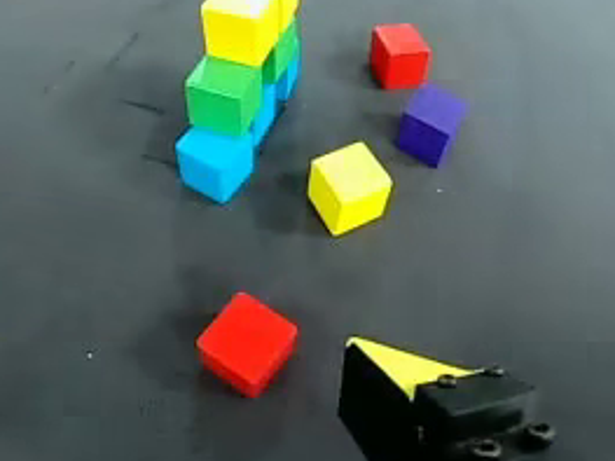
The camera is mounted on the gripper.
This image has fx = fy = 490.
What is the Euclidean distance between the spot at pixel <384, 396> and the spot at pixel <344, 455> (millimetres)? Digits only. Answer: 126
Which lies at the greater depth: the spot at pixel <384, 396> or the spot at pixel <291, 246>? Answer: spot at pixel <291, 246>
As seen in the photo, which lies farther from the camera: the spot at pixel <129, 120> or the spot at pixel <298, 361>? Answer: spot at pixel <129, 120>
